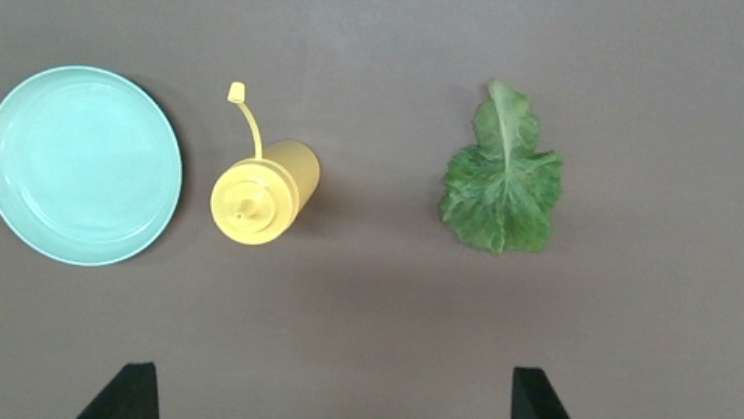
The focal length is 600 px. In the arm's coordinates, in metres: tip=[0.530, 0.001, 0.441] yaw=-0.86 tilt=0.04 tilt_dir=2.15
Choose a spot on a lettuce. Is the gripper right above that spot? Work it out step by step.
Lettuce: pixel (503, 184)
Spot straight below the gripper: (383, 173)
Error right in the picture ≈ 0.116 m
Error up in the picture ≈ -0.009 m
Picture right, in the arm's axes = (cos(yaw), sin(yaw)) = (cos(-0.86), sin(-0.86)) = (0.652, -0.758)
Picture up, in the arm's axes = (-sin(yaw), cos(yaw)) = (0.758, 0.652)
Move = error right × picture right + error up × picture up = 0.116 × (0.652, -0.758) + (-0.009) × (0.758, 0.652) = (0.069, -0.094) m
New position = tip + move = (0.530, 0.001) + (0.069, -0.094) = (0.599, -0.093) m
Distance to move = √(0.069² + (-0.094)²) = 0.117 m
Lined up (within 0.02 m)? 0.117 ≥ 0.02, so no
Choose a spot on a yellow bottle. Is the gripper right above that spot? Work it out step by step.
Yellow bottle: pixel (257, 198)
Spot straight below the gripper: (383, 173)
Error right in the picture ≈ -0.086 m
Error up in the picture ≈ 0.006 m, ignoring height (the point only appears below the landing spot because of the viewpoint)
Picture right, in the arm's axes = (cos(yaw), sin(yaw)) = (cos(-0.86), sin(-0.86)) = (0.652, -0.758)
Picture up, in the arm's axes = (-sin(yaw), cos(yaw)) = (0.758, 0.652)
Move = error right × picture right + error up × picture up = -0.086 × (0.652, -0.758) + 0.006 × (0.758, 0.652) = (-0.052, 0.069) m
New position = tip + move = (0.530, 0.001) + (-0.052, 0.069) = (0.478, 0.070) m
Distance to move = √((-0.052)² + 0.069²) = 0.086 m
Lined up (within 0.02 m)? 0.086 ≥ 0.02, so no
